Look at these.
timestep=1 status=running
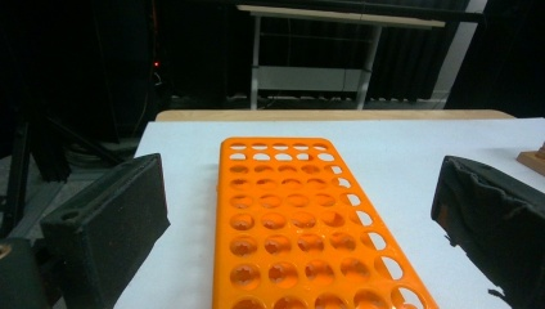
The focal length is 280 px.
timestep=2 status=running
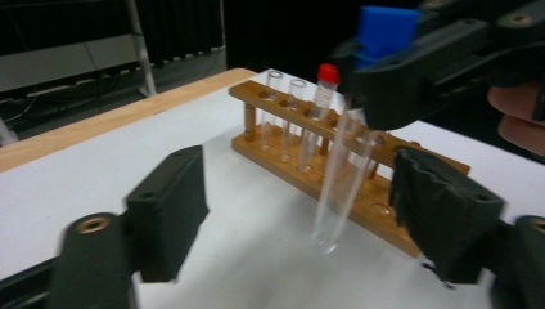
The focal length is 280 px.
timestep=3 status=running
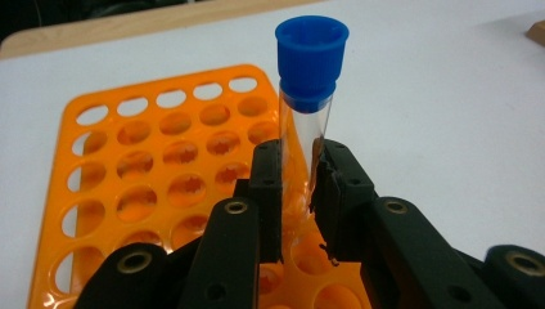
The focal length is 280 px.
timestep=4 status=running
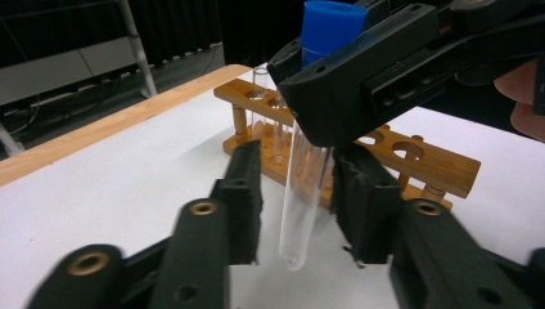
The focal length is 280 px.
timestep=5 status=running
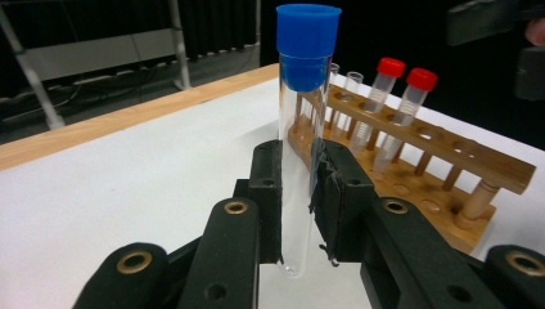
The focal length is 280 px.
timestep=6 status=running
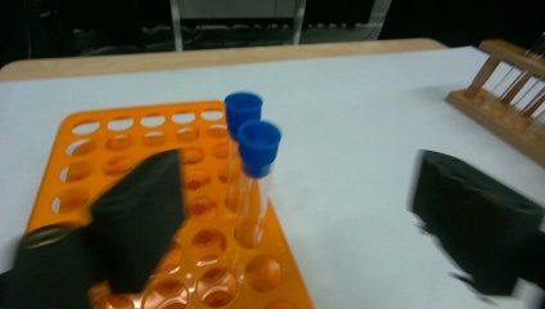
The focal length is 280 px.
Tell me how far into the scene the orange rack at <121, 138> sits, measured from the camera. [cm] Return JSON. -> {"result_cm": 19.7}
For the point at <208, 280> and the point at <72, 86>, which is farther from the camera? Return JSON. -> {"result": "point at <72, 86>"}
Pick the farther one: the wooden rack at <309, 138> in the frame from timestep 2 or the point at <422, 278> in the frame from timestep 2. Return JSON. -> {"result": "wooden rack at <309, 138> in the frame from timestep 2"}
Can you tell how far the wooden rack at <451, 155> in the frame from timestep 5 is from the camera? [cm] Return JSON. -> {"result_cm": 22.1}
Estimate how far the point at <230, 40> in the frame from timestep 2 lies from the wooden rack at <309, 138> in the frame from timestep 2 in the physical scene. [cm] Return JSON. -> {"result_cm": 132.1}
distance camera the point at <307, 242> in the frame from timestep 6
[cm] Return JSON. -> {"result_cm": 20.5}
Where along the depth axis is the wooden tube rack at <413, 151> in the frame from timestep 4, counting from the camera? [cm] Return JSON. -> {"result_cm": 21.0}
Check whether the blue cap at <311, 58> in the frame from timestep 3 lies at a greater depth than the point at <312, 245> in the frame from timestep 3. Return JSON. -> {"result": false}
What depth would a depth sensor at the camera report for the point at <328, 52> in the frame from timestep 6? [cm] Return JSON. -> {"result_cm": 52.1}
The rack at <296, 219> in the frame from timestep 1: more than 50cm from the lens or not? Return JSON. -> {"result": false}
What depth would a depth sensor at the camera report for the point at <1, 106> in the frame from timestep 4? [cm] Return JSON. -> {"result_cm": 160.9}
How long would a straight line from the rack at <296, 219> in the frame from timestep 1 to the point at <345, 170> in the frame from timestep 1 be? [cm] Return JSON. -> {"result_cm": 8.9}
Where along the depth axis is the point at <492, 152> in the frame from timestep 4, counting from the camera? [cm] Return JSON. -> {"result_cm": 33.3}
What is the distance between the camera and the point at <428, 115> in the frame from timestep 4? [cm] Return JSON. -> {"result_cm": 39.9}
